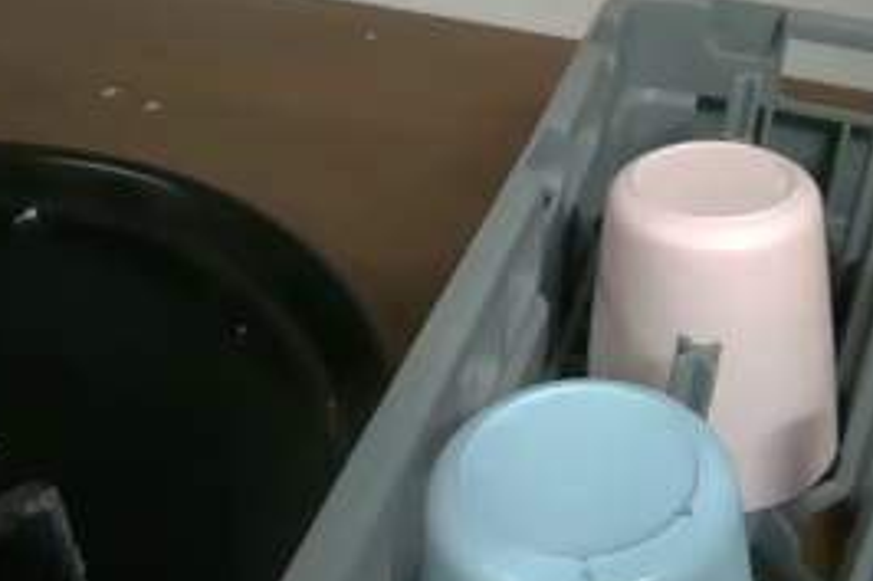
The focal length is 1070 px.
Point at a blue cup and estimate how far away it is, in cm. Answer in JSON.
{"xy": [589, 549], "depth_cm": 17.8}
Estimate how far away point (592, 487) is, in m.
0.190
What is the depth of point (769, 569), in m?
0.296
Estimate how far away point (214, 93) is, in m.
0.536
